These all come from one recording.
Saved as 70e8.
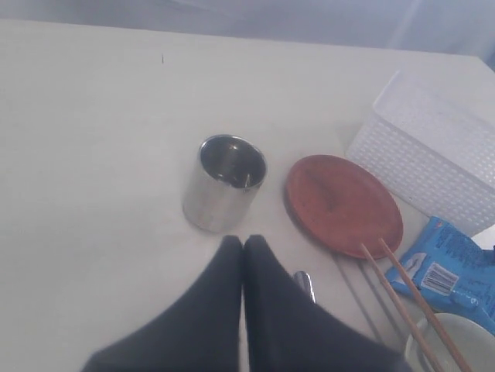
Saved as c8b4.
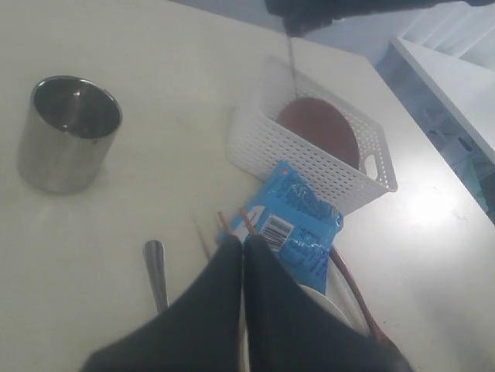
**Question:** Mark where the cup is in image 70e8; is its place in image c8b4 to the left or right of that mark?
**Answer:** left

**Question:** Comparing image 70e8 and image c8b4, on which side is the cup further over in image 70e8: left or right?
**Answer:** right

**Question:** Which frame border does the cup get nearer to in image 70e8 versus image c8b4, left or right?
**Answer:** right

